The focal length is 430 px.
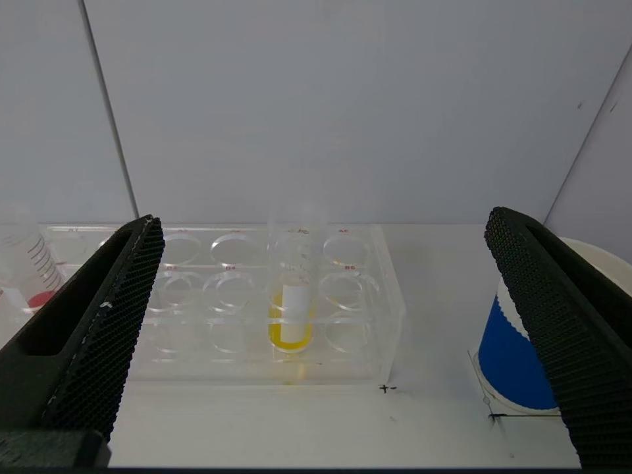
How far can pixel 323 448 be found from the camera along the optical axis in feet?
0.807

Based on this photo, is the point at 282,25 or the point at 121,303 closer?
the point at 121,303

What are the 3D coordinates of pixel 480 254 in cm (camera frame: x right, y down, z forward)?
(14.7, 1.6, 39.2)

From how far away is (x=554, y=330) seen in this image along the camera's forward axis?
9.6 centimetres

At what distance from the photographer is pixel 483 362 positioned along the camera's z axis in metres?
0.278

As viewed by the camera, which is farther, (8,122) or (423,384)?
(8,122)

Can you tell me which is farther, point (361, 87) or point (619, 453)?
point (361, 87)

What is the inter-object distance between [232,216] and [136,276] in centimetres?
30.5

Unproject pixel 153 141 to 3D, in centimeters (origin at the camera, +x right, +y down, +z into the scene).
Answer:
(-13.6, -7.9, 35.0)

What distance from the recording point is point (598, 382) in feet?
0.265

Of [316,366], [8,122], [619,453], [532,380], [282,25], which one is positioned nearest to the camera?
[619,453]

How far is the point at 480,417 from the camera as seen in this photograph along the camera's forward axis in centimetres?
26.8

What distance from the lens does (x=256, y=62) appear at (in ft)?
1.042

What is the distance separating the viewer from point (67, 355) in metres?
0.073

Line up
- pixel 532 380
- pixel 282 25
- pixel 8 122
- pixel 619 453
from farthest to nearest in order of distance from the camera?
1. pixel 8 122
2. pixel 282 25
3. pixel 532 380
4. pixel 619 453

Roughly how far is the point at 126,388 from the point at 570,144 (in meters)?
0.401

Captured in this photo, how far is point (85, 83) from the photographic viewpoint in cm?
31.7

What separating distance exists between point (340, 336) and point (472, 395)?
92 millimetres

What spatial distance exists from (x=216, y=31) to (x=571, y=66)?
26.9 cm

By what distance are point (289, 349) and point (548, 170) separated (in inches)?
11.53

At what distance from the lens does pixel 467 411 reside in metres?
0.270

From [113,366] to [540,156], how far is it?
1.298ft

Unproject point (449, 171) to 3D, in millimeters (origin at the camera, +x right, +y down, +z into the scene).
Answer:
(119, -58, 392)
